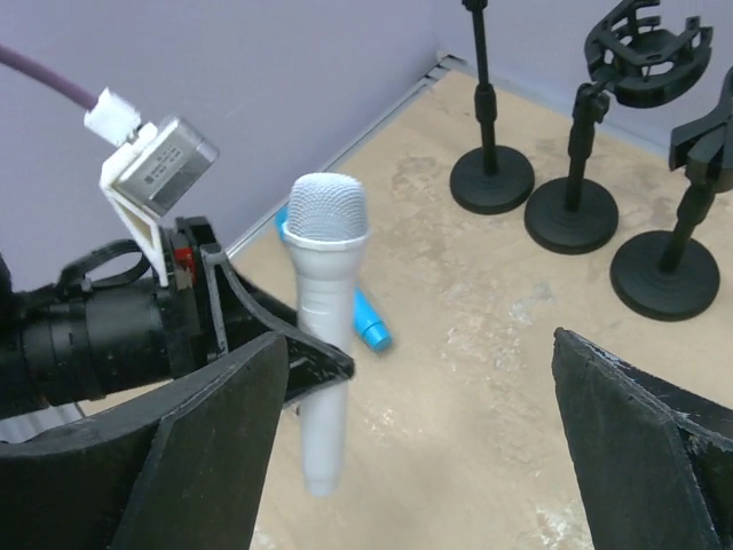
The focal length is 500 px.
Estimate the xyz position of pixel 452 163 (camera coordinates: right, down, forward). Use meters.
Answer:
(0.120, -0.153, 0.677)

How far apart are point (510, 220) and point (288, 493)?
39.6cm

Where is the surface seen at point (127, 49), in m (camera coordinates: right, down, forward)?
(-0.243, -0.231, 0.540)

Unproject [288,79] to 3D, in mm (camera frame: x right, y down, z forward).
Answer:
(-102, -260, 679)

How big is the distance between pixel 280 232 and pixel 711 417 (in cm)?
60.7

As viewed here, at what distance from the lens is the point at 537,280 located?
1.807 feet

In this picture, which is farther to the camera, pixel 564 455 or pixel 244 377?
pixel 564 455

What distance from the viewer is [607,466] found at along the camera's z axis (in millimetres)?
102

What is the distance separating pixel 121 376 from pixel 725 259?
0.570 metres

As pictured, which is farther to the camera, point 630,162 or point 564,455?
point 630,162

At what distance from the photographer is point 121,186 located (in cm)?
22.3

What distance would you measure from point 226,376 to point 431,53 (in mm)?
830

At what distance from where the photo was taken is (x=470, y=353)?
527 mm

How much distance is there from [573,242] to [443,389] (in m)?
0.223

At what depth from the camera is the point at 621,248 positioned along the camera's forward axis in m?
0.529

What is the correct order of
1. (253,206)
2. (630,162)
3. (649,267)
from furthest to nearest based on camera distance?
(253,206)
(630,162)
(649,267)

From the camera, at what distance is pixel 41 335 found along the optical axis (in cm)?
23.6

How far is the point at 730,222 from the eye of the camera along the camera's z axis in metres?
0.520

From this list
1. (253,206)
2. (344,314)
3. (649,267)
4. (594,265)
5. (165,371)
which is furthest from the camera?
(253,206)

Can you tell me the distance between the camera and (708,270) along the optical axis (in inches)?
19.07

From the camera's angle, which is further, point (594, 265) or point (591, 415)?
point (594, 265)

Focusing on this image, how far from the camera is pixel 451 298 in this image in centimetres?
56.8

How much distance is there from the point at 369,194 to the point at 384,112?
185 mm
